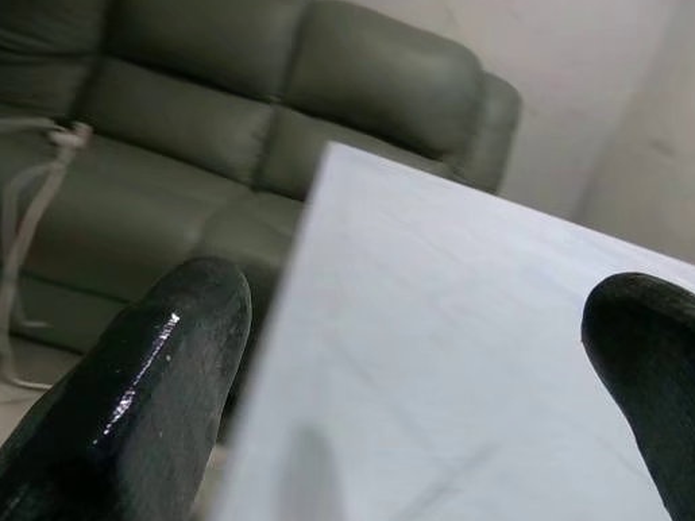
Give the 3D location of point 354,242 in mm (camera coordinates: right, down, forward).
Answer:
(7, -15, 462)

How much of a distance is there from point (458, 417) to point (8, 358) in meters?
1.071

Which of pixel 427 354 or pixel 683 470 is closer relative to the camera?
pixel 683 470

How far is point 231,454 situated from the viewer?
20.8cm

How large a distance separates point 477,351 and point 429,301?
0.061 meters

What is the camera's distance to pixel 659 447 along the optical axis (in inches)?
3.06

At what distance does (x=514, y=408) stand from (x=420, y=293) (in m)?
0.127

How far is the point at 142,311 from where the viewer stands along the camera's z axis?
7.7cm

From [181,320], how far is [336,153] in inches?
25.93

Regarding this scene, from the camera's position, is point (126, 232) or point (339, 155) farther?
point (126, 232)

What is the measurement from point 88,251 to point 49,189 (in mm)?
130

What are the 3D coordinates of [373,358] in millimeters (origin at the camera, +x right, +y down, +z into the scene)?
(15, 54, 302)

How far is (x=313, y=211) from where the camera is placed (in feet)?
1.641

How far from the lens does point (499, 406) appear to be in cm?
29.9

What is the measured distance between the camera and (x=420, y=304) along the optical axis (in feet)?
1.286

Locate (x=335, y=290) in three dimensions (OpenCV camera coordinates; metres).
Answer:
(-0.007, 0.020, 0.363)

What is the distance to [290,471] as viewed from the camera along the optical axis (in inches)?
8.17

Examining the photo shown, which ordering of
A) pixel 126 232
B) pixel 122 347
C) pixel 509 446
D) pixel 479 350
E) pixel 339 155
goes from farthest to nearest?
1. pixel 126 232
2. pixel 339 155
3. pixel 479 350
4. pixel 509 446
5. pixel 122 347

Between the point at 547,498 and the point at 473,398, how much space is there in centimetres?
6.8

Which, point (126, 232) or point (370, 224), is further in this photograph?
point (126, 232)

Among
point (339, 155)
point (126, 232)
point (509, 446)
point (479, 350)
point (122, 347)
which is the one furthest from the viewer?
point (126, 232)

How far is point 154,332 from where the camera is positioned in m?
0.071

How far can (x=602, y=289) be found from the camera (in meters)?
0.096
